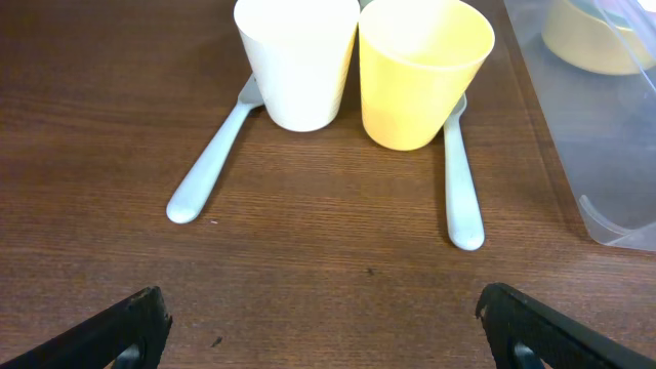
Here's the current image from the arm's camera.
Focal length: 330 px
Q1. Sideways adjustment for the white cup at (294, 75)? (in centimetres)
A1. 2.0 centimeters left.

Q2. How far ahead of your fingertips is the container at (586, 39), counting only the way the gripper faces? (in centimetres)
A2. 22.4 centimeters.

Q3. How far is the container at (586, 39) laterally from where the fingertips are? (in centimetres)
A3. 21.0 centimeters right.

Q4. Give the fingertip-relative position of the yellow cup at (426, 37), gripper frame. (in centimetres)
A4. 6.6 centimeters right, 6.4 centimeters up, 17.4 centimeters forward.

Q5. Looking down the gripper's axis, how far ahead of the tips is the white cup at (294, 75)? (in centimetres)
A5. 13.9 centimeters.

Q6. My hand camera: how far up or down to the white cup at (294, 75) from my aim? (in centimetres)
A6. 4.4 centimeters up.

